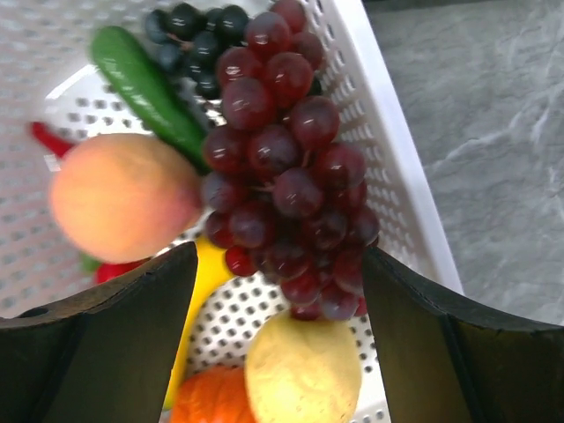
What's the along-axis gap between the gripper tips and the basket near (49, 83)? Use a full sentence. Only counting the approach direction, the basket near (49, 83) is forward of the fingertip plane by 5 in.
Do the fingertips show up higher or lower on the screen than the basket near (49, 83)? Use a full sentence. The fingertips are lower in the picture.
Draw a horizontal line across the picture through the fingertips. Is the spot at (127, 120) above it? Yes.
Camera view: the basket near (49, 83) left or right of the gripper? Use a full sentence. Relative to my fingers, the basket near (49, 83) is on my left.
